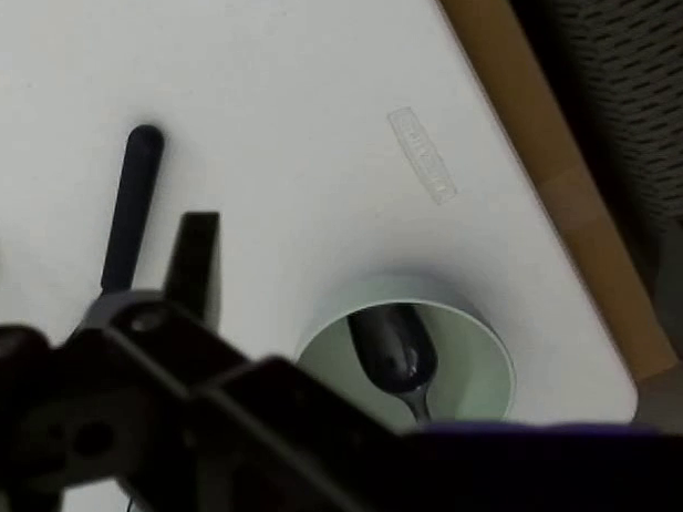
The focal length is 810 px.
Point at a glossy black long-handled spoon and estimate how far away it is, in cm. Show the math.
Location: (391, 339)
Opposite edges: (366, 376), (436, 350)
Size in pixels = sqrt((436 - 366)**2 + (376 - 350)**2) = 75 px
Actual size ~ 5.2 cm
Depth = focal length * actual size / size in pixels = 810 * 5.2 / 75 = 56.2 cm
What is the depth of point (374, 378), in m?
0.567
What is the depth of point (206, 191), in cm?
55.9
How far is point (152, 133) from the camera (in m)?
0.532
